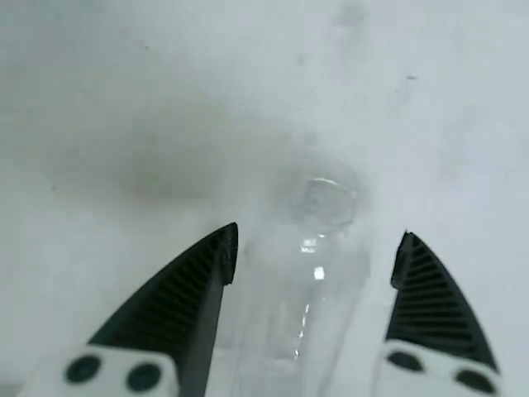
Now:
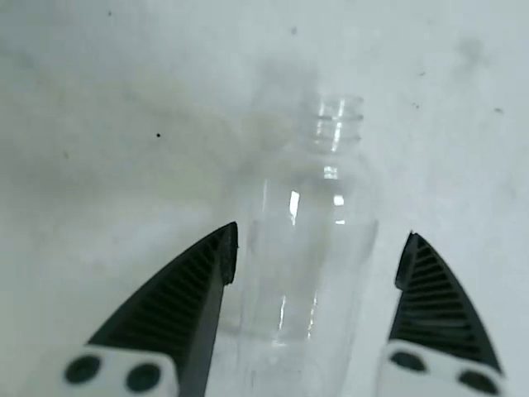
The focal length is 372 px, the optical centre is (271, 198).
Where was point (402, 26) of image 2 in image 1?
[261, 14]
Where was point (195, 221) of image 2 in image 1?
[119, 254]
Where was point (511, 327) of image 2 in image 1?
[497, 311]
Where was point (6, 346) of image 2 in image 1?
[9, 375]
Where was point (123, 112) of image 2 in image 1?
[18, 169]
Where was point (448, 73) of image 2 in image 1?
[333, 52]
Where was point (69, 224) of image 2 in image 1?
[15, 274]
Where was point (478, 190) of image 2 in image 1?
[411, 173]
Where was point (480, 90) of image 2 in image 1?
[380, 61]
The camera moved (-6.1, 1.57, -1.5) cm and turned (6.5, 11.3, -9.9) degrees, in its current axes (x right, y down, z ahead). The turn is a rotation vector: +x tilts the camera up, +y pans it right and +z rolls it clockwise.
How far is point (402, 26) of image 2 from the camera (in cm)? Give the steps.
In image 1: (261, 14)
Lens distortion: small
Without the rotation = (261, 14) rotated by (-6.5, -11.3, 9.9) degrees = (216, 56)
Disparity in x = 216 - 402 = -186 px
Pixels from centre = 216 - 271 = -55 px
Depth = (focal length * move right - pixels from centre * move ahead) / disparity = (372 * (-6.1) - (-55) * (-1.5)) / (-186) = (-2269.2 - 82.5) / (-186) = -2351.7 / (-186) = 12.6 cm
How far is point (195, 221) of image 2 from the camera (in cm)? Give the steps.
In image 1: (119, 254)
Lens distortion: small
Without the rotation = (119, 254) rotated by (-6.5, -11.3, 9.9) degrees = (7, 269)
Disparity in x = 7 - 195 = -188 px
Pixels from centre = 7 - 271 = -264 px
Depth = (focal length * move right - pixels from centre * move ahead) / disparity = (372 * (-6.1) - (-264) * (-1.5)) / (-188) = (-2269.2 - 396) / (-188) = -2665.2 / (-188) = 14.2 cm
